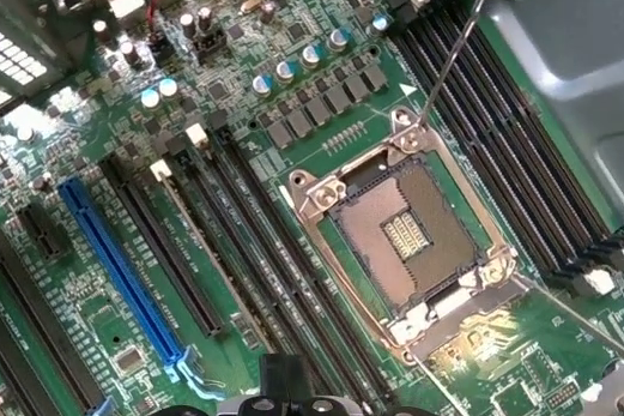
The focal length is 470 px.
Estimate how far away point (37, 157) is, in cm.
21.1
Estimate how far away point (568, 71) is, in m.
0.206
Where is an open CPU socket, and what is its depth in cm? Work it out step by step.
Pixel: (404, 224)
Endpoints: (356, 159), (461, 322)
Apparent size = √((461 - 356)² + (322 - 159)²) = 194 px
Real size ≈ 8.5 cm
Distance = focal length × real size / apparent size = 470 × 8.5 / 194 = 20.6 cm
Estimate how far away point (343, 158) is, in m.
0.217
